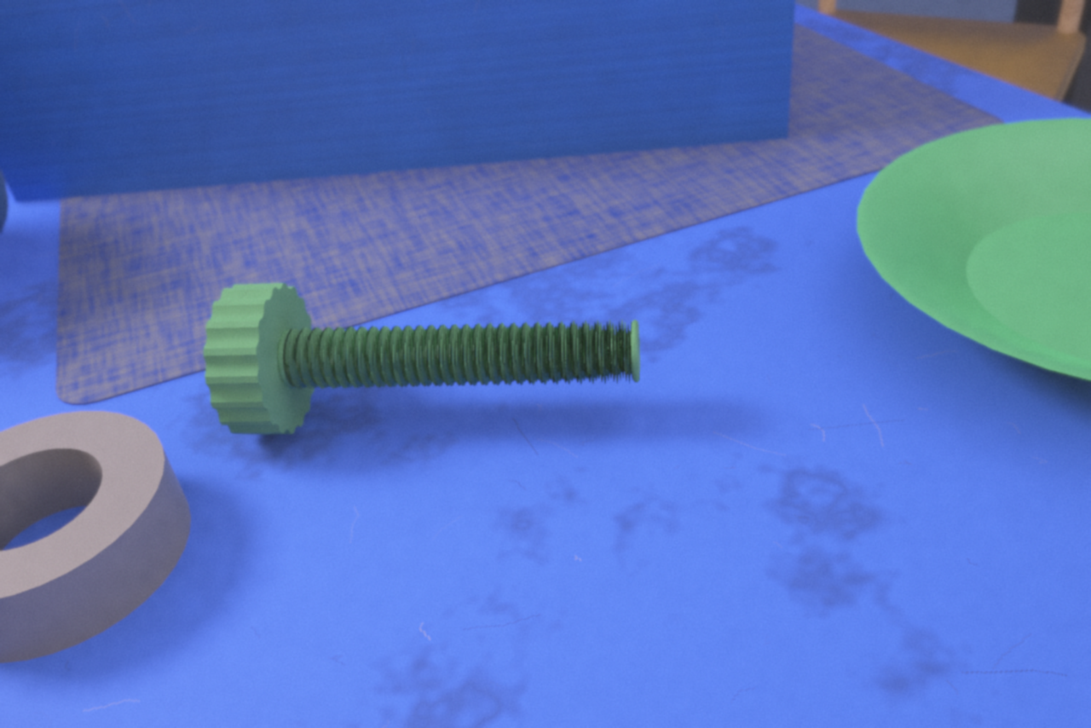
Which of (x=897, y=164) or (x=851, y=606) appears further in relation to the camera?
(x=897, y=164)

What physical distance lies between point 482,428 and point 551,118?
154mm

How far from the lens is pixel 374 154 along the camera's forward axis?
1.209ft

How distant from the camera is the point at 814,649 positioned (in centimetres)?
18.7

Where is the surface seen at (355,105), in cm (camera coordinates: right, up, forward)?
(-6.9, 9.5, 35.7)

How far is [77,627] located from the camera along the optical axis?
0.667 ft

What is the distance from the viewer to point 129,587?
0.209 meters

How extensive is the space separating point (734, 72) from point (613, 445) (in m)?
0.172

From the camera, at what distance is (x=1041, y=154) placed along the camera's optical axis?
0.303 m

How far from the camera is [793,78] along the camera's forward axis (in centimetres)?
40.6

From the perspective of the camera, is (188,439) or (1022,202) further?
(1022,202)

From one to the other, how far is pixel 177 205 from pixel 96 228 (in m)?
0.030

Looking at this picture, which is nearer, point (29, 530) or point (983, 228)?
point (29, 530)

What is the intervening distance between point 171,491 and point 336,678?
2.43 inches

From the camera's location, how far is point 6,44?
346 millimetres

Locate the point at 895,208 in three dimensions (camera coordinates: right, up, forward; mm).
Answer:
(101, 45, 282)

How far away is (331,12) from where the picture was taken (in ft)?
1.105
